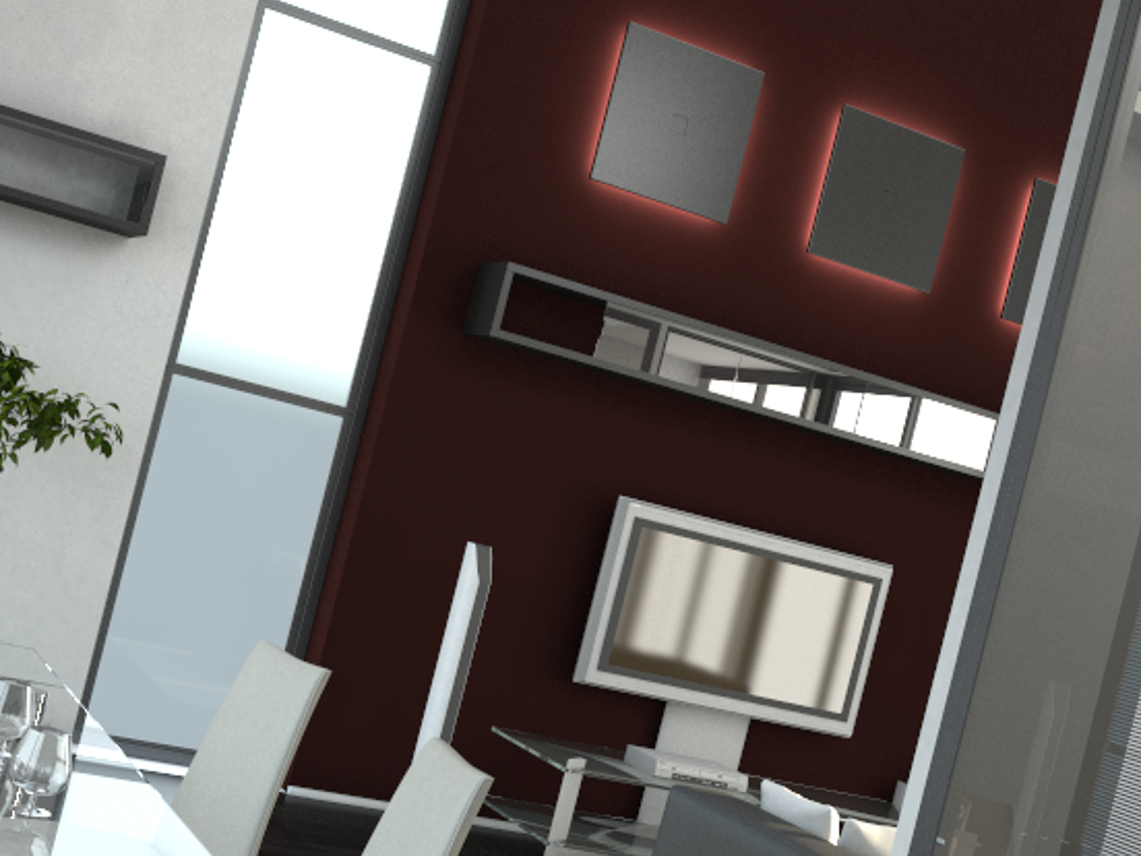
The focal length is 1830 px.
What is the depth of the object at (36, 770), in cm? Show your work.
Edges: (52, 727), (26, 815)
True size ≈ 14.5 cm
Apparent size = √((52 − 26)² + (815 − 727)²) = 92 px
Depth = focal length × true size ÷ apparent size = 1830 × 14.5 ÷ 92 = 288.4 cm
